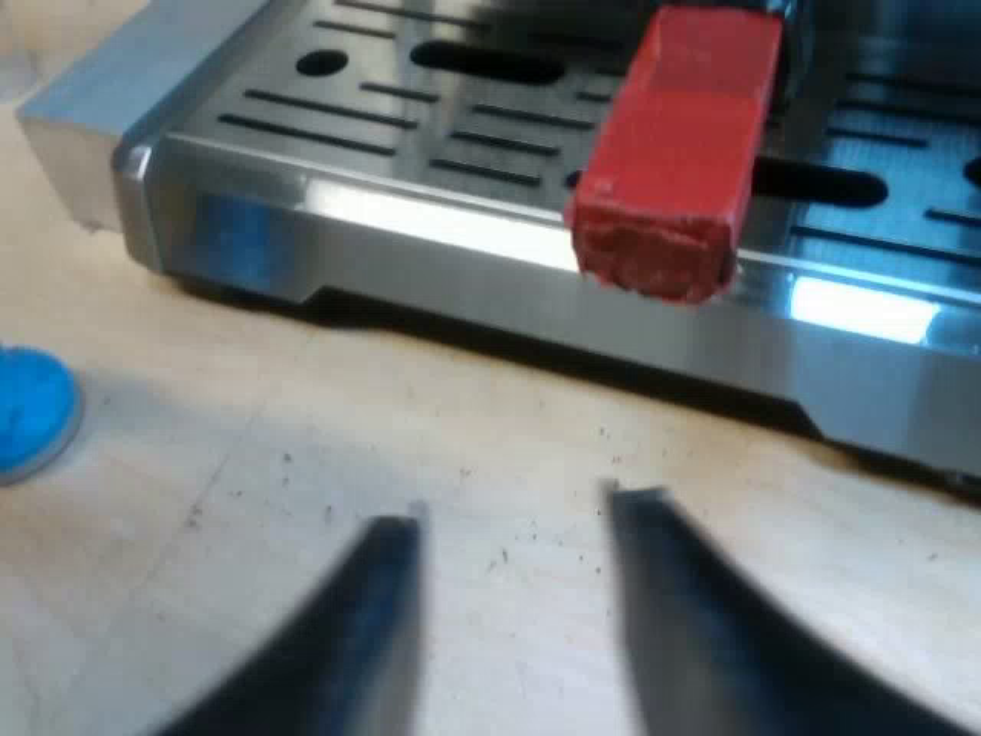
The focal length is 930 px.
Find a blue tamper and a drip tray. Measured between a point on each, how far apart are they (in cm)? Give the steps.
Blue tamper: at (23, 414), depth ≈ 29.3 cm
Drip tray: at (460, 230), depth ≈ 27.6 cm
Difference in the image plane ≈ 14.7 cm
Depth difference = 29.3 - 27.6 = 1.7 cm
Straight-line distance = √(difference in the image plane² + depth difference²) = √(14.7² + 1.7²) = 14.8 cm
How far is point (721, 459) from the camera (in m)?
0.28
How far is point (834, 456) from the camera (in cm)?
27.5
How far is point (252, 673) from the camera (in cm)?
8.7
